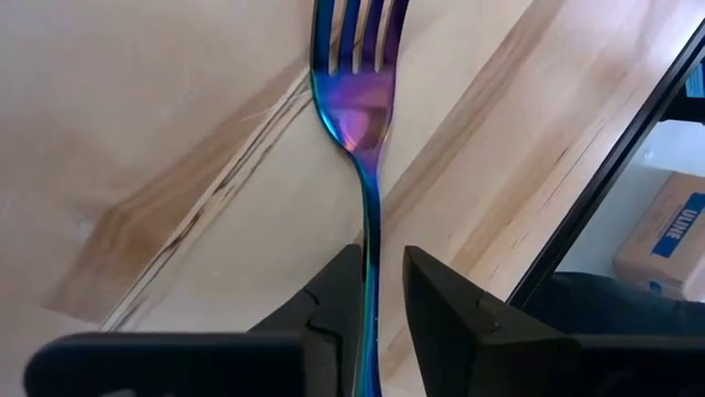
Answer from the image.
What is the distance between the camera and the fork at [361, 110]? 4 inches
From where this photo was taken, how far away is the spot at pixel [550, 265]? 7 inches
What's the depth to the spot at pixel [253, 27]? 3 inches
